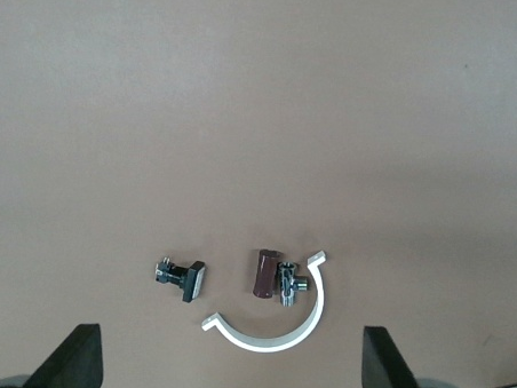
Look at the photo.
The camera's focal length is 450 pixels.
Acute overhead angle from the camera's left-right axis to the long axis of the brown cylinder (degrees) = 80
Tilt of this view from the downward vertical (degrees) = 12
